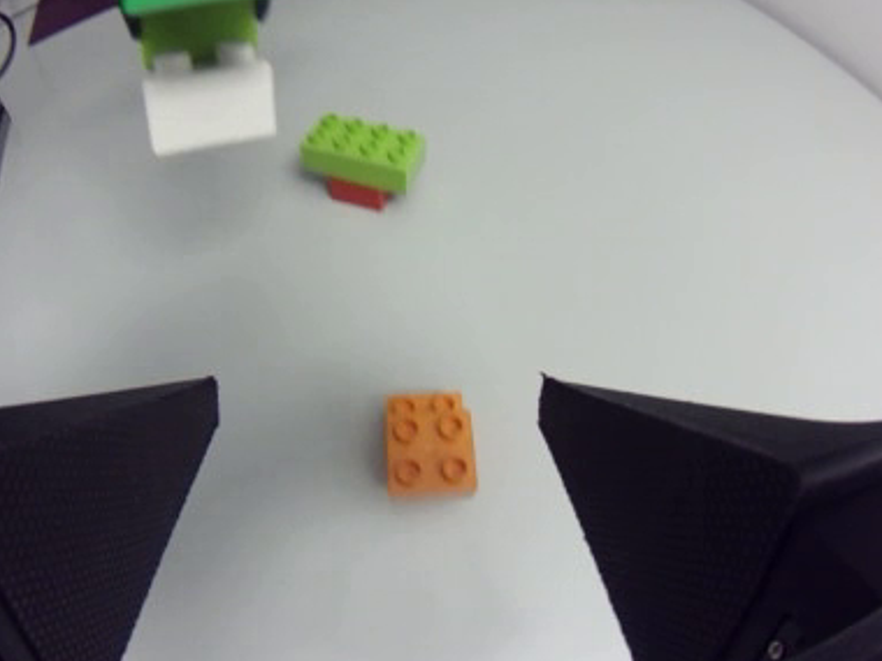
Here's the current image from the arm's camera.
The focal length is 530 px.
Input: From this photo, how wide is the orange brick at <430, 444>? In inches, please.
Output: About 1.2in.
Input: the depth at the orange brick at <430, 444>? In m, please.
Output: About 0.180m.
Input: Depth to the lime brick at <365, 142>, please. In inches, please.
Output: About 11.1in.
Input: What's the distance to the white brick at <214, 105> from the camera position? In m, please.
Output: About 0.116m.
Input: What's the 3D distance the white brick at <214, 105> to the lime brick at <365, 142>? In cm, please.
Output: About 17.0cm.
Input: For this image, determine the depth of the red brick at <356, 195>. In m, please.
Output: About 0.304m.
